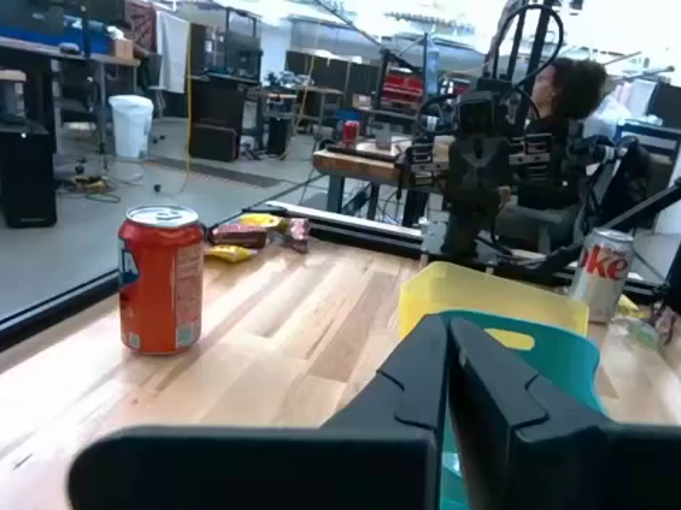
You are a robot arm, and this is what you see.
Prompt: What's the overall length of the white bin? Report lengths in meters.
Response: 0.63

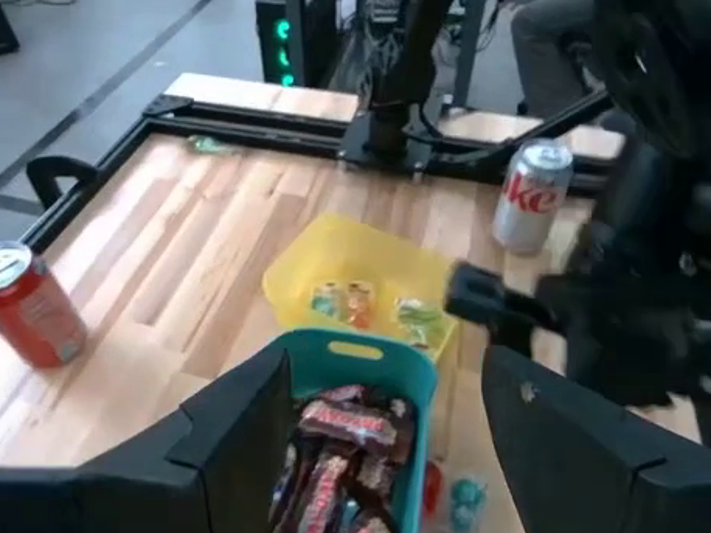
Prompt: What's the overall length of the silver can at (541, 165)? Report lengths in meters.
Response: 0.13

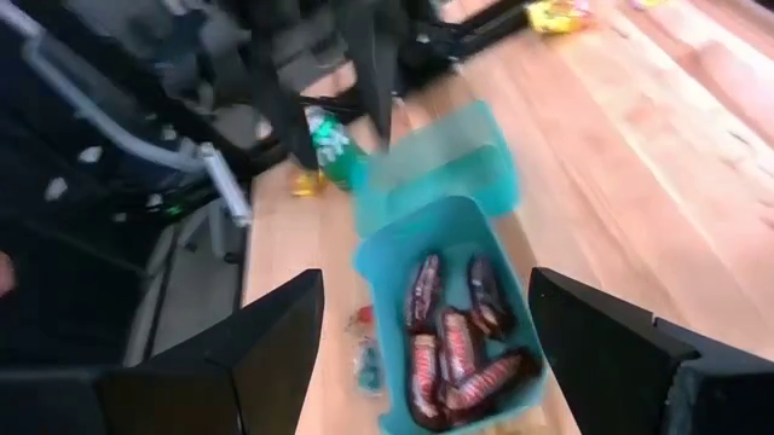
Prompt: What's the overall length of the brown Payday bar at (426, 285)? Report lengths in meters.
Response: 0.08

